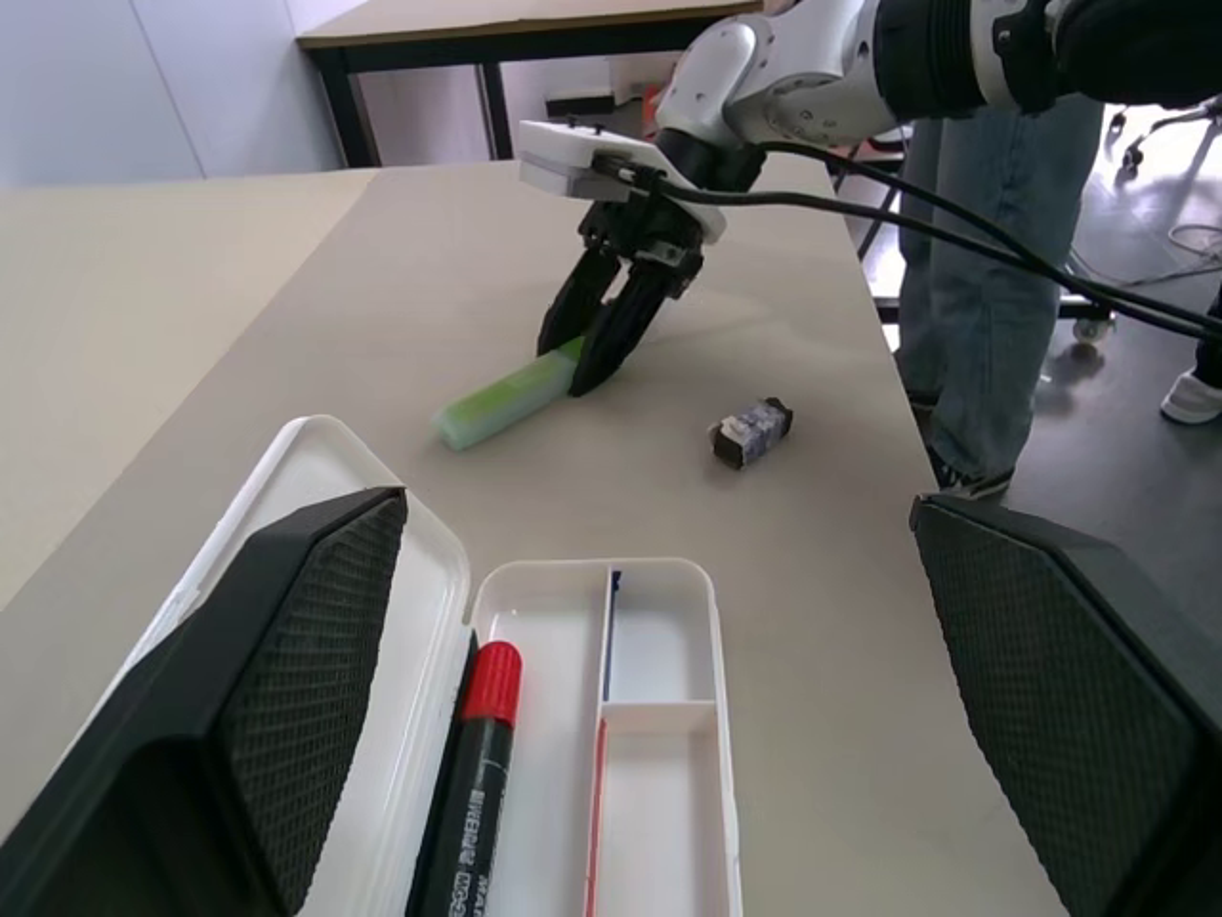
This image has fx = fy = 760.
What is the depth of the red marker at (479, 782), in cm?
22.5
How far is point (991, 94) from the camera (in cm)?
29.5
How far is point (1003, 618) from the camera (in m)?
0.081
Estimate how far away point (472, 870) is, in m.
0.203
